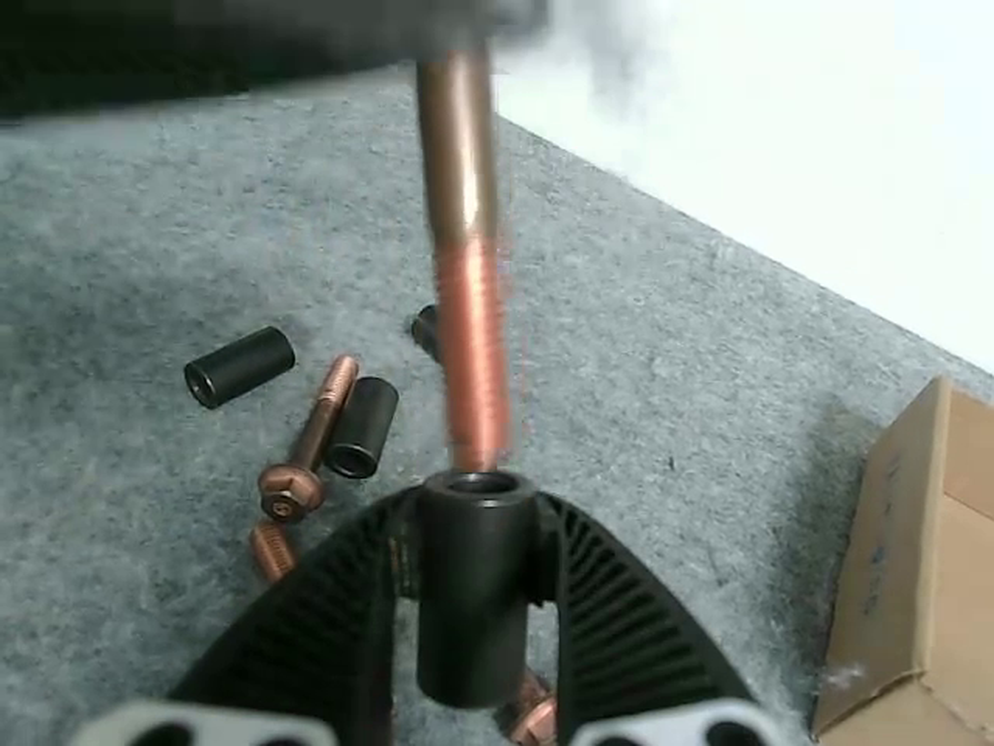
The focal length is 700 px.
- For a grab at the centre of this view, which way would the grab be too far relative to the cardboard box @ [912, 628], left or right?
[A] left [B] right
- [A] left
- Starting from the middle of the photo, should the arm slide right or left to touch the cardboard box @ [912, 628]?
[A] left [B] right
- [B] right
